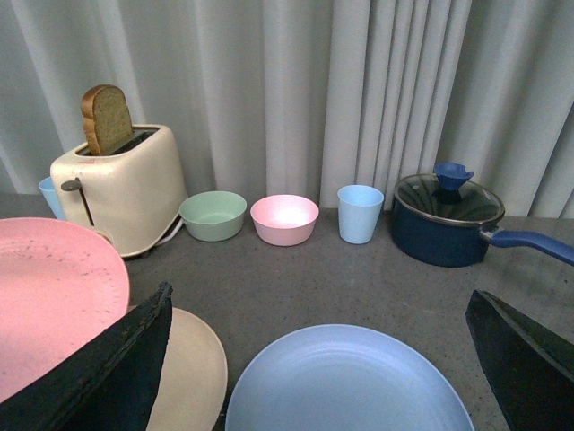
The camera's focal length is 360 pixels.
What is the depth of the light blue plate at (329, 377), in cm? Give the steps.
Real size: about 20.9 cm
Edges: (240, 377), (444, 377)
Size in the image = 444 - 240 = 204 px
Distance = focal length * real size / size in the image = 360 * 20.9 / 204 = 36.9 cm
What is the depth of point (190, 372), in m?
0.387
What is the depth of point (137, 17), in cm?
58.0
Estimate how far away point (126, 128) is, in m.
0.621
